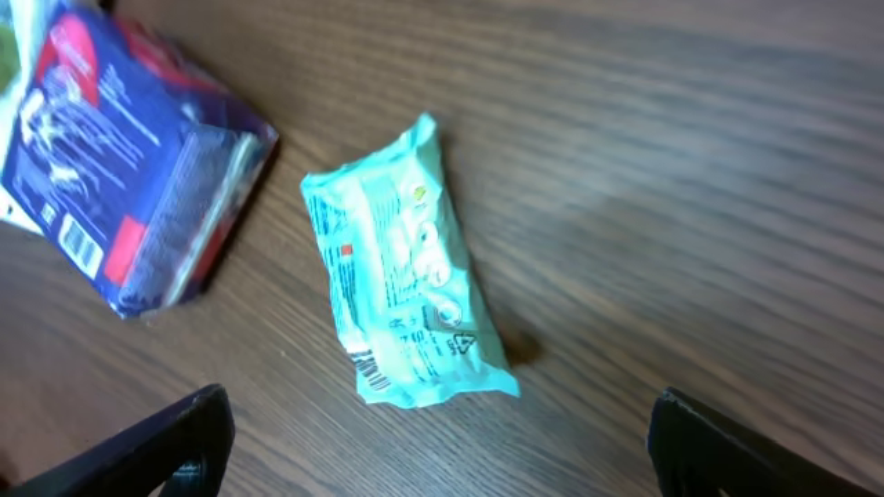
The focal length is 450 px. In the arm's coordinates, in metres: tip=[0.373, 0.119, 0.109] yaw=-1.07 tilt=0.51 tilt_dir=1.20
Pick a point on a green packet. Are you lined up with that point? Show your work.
Green packet: pixel (419, 338)
Where the gripper would land: (524, 313)
Gap right in the picture ≈ -0.039 m
Gap up in the picture ≈ -0.009 m
Picture right, in the arm's axes = (cos(yaw), sin(yaw)) = (cos(-1.07), sin(-1.07)) = (0.480, -0.877)
Picture up, in the arm's axes = (-sin(yaw), cos(yaw)) = (0.877, 0.480)
Move = gap right · picture right + gap up · picture up = -0.039 · (0.480, -0.877) + (-0.009) · (0.877, 0.480) = (-0.027, 0.030) m
New position = tip + move = (0.373, 0.119) + (-0.027, 0.030) = (0.346, 0.149) m
Distance to move = √((-0.027)² + 0.030²) = 0.040 m
Lined up (within 0.02 m)? 0.040 ≥ 0.02, so no
